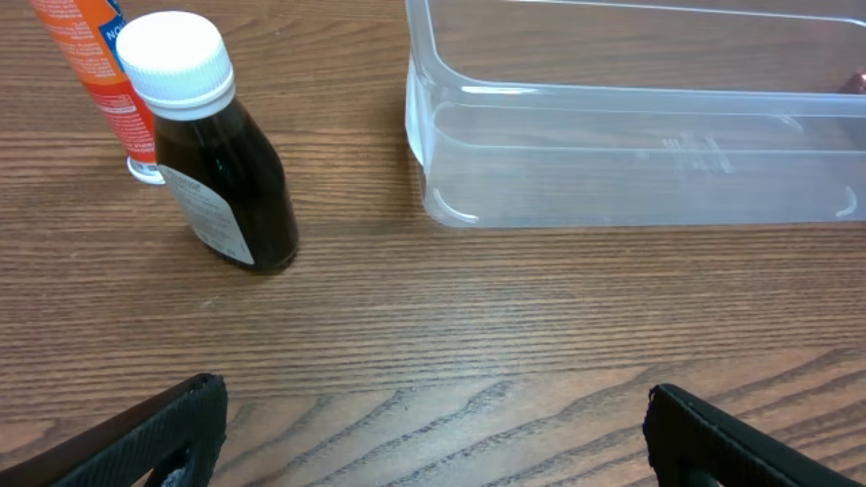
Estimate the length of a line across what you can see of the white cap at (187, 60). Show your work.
Actual size: about 2.9 cm
Endpoints: (133, 84), (224, 45)
Size in the image = sqrt((224 - 133)^2 + (84 - 45)^2) = 99 px
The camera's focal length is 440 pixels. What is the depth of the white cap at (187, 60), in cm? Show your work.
Distance from the camera = focal length * actual size / size in the image = 440 * 2.9 / 99 = 12.9 cm
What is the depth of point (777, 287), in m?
0.24
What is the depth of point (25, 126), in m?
0.25
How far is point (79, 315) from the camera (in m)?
0.19
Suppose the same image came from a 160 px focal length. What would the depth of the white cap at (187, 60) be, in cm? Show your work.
Distance from the camera = focal length * actual size / size in the image = 160 * 2.9 / 99 = 4.7 cm
